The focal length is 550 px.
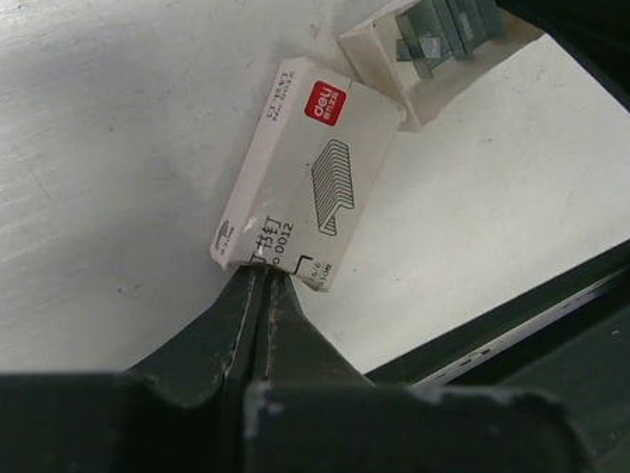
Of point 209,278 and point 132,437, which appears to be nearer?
point 132,437

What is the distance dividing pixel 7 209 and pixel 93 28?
0.147 ft

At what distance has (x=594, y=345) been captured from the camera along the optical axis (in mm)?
231

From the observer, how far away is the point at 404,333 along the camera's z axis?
0.183 metres

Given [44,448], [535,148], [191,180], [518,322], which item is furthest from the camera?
[518,322]

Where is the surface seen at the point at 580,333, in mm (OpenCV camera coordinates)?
(105, 38, 226)

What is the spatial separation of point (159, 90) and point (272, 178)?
34 mm

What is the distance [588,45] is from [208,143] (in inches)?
3.60

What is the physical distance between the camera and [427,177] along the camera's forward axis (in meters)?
0.167

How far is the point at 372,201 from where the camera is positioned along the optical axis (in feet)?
0.530

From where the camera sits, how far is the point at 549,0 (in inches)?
5.14

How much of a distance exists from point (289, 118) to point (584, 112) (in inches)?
4.53

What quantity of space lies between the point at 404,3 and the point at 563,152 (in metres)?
0.084

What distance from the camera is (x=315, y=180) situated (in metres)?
0.131

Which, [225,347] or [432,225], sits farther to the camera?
[432,225]

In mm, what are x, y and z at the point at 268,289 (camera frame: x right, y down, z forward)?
(-10, 11, 120)

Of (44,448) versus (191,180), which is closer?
(44,448)

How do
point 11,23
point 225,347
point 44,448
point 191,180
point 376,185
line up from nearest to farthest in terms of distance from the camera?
point 44,448 → point 225,347 → point 11,23 → point 191,180 → point 376,185

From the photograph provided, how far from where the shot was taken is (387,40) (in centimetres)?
13.7

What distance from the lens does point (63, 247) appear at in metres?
0.128

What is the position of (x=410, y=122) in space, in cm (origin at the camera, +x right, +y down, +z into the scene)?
(2.5, -3.0, 14.6)

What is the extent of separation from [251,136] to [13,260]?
2.52 inches

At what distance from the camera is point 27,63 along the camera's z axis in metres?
0.113
